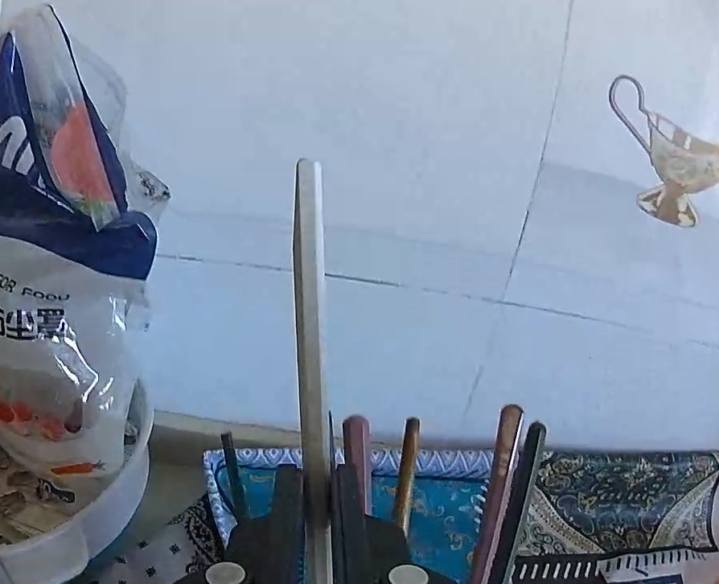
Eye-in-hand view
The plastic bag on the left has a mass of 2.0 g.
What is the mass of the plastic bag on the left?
The plastic bag on the left has a mass of 2.0 g.

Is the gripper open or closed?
Closed around a stick

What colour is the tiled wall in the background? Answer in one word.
White

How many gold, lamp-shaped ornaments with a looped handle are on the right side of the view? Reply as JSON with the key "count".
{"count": 1}

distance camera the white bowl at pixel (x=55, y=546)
About 17.1 cm

